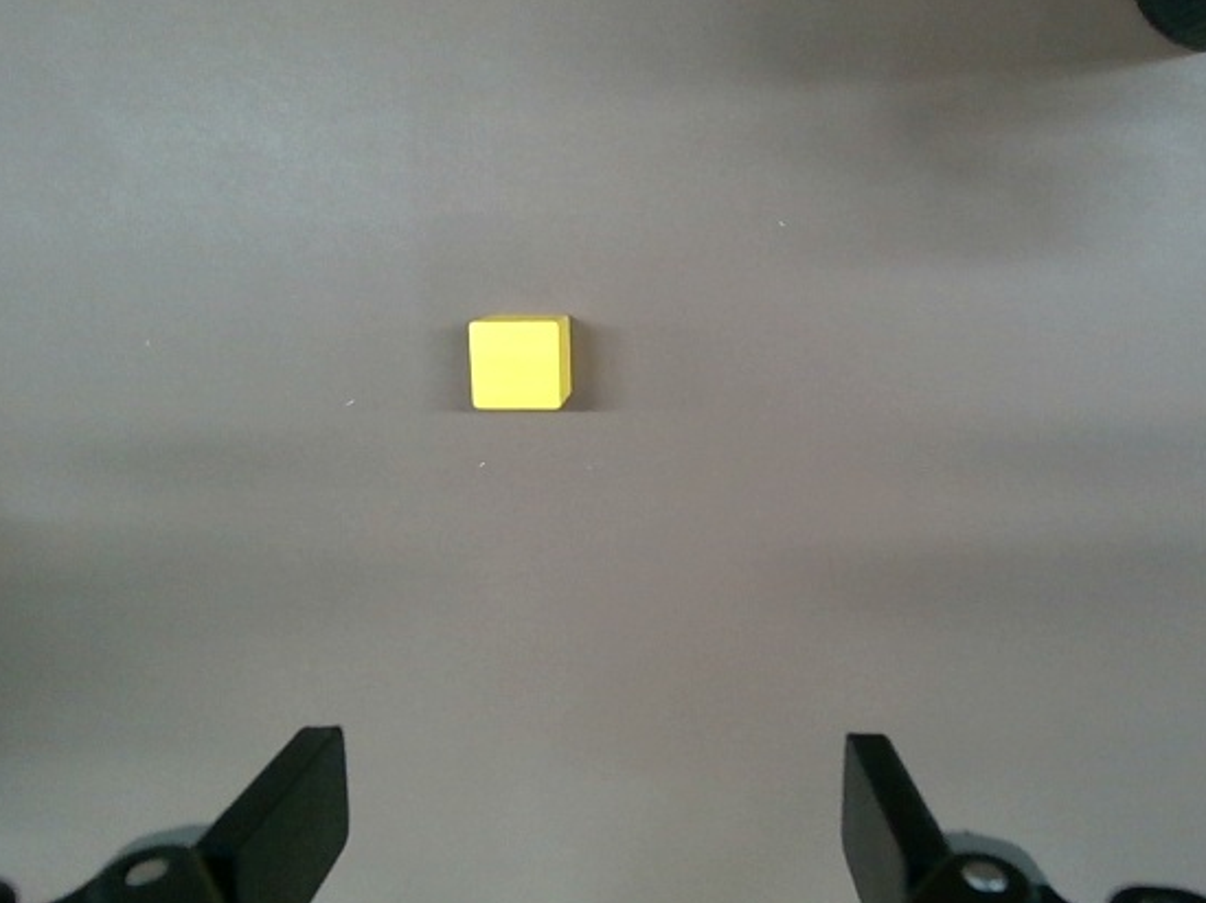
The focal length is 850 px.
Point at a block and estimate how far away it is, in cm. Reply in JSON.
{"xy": [518, 353], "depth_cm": 47.0}
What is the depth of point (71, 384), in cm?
53.4
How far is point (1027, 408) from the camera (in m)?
0.517
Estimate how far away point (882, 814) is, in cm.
12.0
